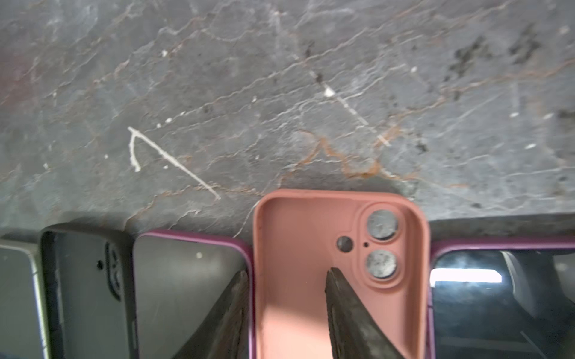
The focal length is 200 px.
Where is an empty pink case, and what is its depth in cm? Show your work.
Position in the image: (311, 223)
Endpoints: (254, 274), (428, 274)
Size in the image = 428 − 254 = 174 px
Real size ≈ 7.9 cm
Depth = focal length × real size ÷ size in the image = 200 × 7.9 ÷ 174 = 9.1 cm
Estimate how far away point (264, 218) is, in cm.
10.2
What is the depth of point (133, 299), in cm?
12.5
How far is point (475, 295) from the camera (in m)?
0.084
